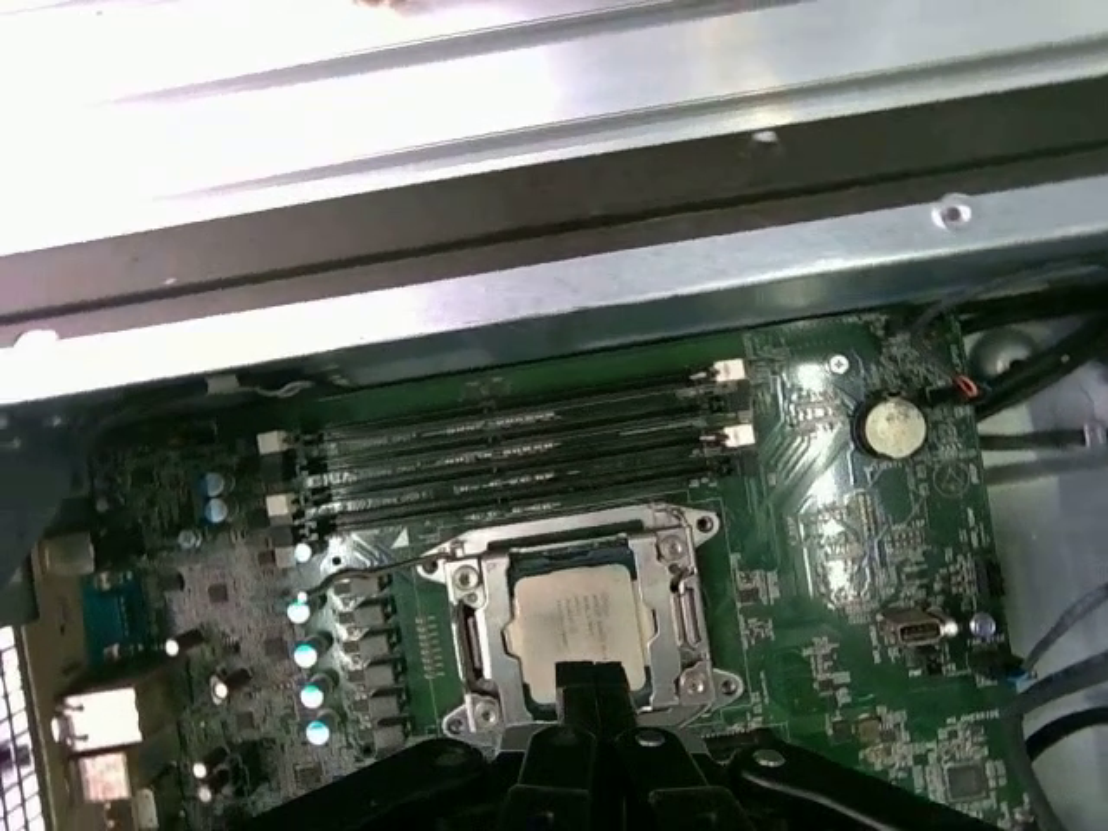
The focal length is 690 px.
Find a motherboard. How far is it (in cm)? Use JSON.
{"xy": [733, 515], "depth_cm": 23.2}
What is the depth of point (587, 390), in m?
0.231
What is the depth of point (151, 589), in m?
0.236
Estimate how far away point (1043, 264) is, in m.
0.193
